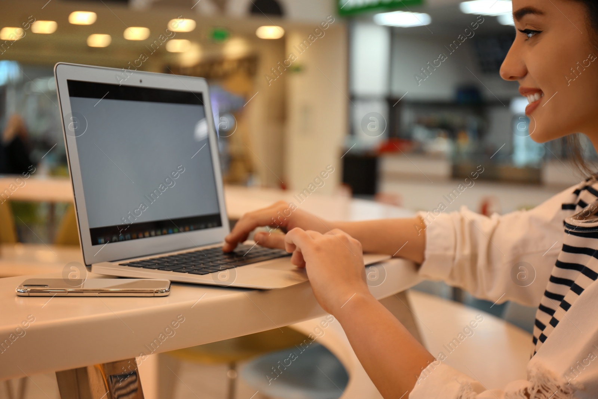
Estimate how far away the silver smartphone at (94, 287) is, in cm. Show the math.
Edges: (16, 287), (169, 287)
Real size parallel to the image plane ~ 18.5 cm
Apparent size = 169 - 16 = 153 px
Focal length ~ 510 px
Distance = focal length * real size / apparent size = 510 * 18.5 / 153 = 61.7 cm
